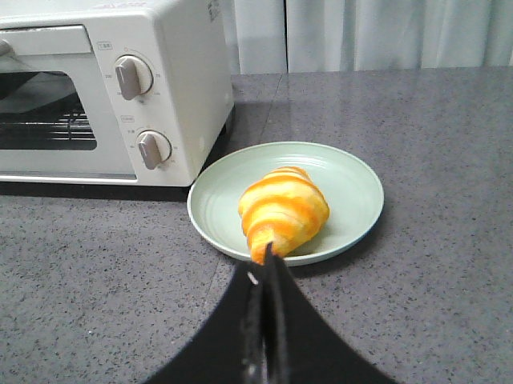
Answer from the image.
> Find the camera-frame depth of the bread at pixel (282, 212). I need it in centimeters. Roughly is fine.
33 centimeters.
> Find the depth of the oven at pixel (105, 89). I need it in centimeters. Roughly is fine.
37 centimeters.
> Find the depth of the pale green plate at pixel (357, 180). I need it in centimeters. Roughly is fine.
42 centimeters.
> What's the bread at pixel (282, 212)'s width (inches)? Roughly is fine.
3 inches.
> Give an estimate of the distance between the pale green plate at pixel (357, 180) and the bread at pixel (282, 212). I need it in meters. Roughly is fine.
0.13 meters.
